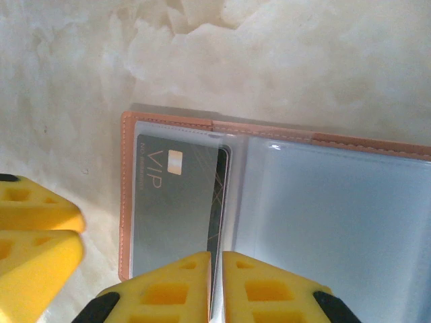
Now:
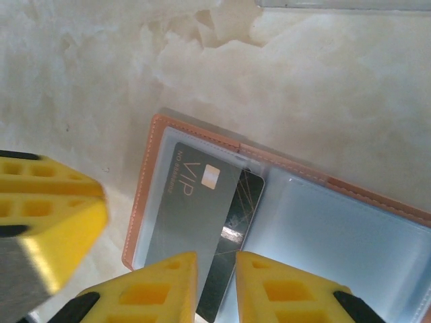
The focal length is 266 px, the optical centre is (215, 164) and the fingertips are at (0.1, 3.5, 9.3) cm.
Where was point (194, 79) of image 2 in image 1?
[167, 70]
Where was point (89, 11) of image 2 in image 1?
[58, 3]
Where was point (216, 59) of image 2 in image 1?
[188, 46]
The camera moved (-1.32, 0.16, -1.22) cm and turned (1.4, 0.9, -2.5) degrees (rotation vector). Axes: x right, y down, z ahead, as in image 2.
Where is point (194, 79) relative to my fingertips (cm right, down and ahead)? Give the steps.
Match in image 1: (167, 70)
Lens distortion: small
Without the rotation = (167, 70) rotated by (-1.4, -0.9, 2.5) degrees = (167, 75)
Disparity in x = 167 - 194 = -27 px
Pixels from centre = 167 - 215 = -48 px
Depth = (focal length * move right - pixels from centre * move ahead) / disparity = (266 * (-1.32) - (-48) * (-1.22)) / (-27) = (-351.12 - 58.56) / (-27) = -409.68 / (-27) = 15.2 cm
Right of the camera = (x - centre x) * depth / focal length = (194 - 215) * 15.2 / 266 = -1.2 cm
Down from the camera = (y - centre y) * depth / focal length = (79 - 164) * 15.2 / 266 = -4.9 cm
Offset = (right, down, depth) - fingertips = (-1.2, -4.9, 15.2) - (0.1, 3.5, 9.3) = (-1.3, -8.4, 5.9) cm
If I closed now, would that point be between the fingertips? no
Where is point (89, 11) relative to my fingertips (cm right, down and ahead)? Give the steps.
Match in image 1: (58, 3)
Lens distortion: small
Without the rotation = (58, 3) rotated by (-1.4, -0.9, 2.5) degrees = (62, 4)
Disparity in x = 62 - 89 = -27 px
Pixels from centre = 62 - 215 = -153 px
Depth = (focal length * move right - pixels from centre * move ahead) / disparity = (266 * (-1.32) - (-153) * (-1.22)) / (-27) = (-351.12 - 186.66) / (-27) = -537.78 / (-27) = 19.9 cm
Right of the camera ~ -9.5 cm
Down from the camera ~ -11.6 cm
Offset = (right, down, depth) - fingertips = (-9.5, -11.6, 19.9) - (0.1, 3.5, 9.3) = (-9.6, -15.1, 10.6) cm
If I closed now, would that point be between the fingertips? no
